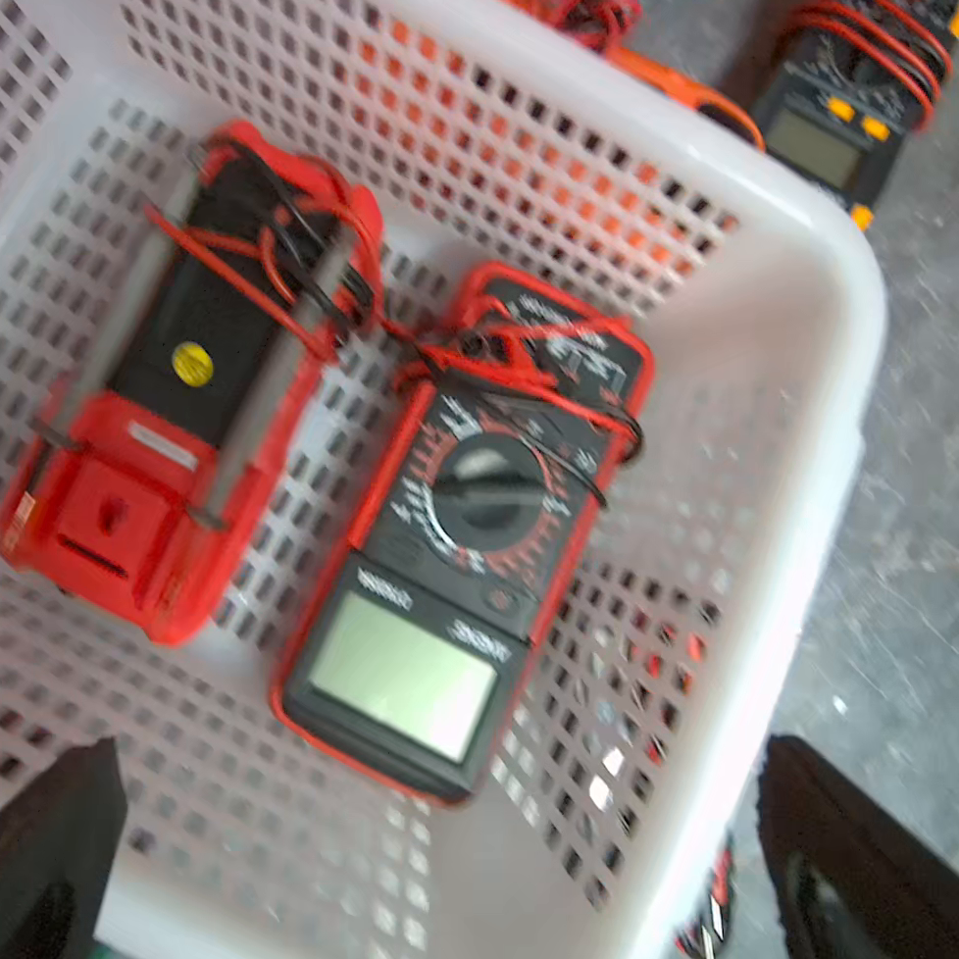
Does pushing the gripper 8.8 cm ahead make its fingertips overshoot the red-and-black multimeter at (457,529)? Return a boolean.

false

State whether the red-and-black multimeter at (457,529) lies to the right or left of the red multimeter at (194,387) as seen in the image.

right

